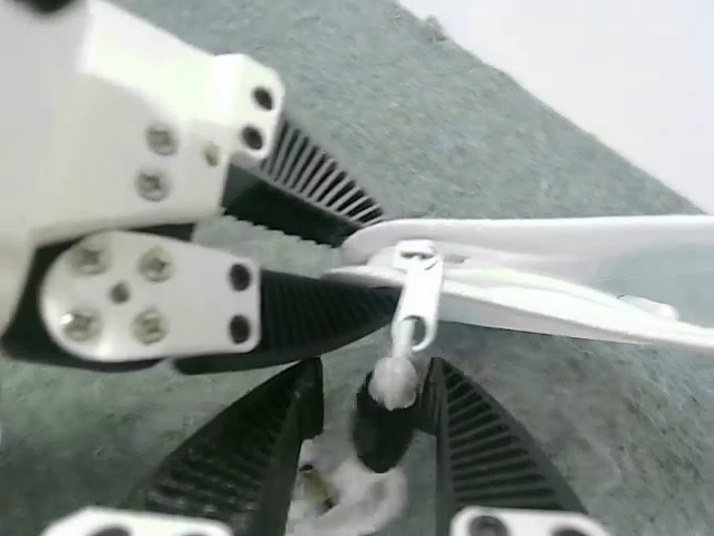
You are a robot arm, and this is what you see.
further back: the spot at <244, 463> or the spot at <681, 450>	the spot at <681, 450>
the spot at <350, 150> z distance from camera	390 millimetres
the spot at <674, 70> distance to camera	404 millimetres
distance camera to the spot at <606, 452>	261 millimetres
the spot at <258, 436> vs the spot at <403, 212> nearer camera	the spot at <258, 436>
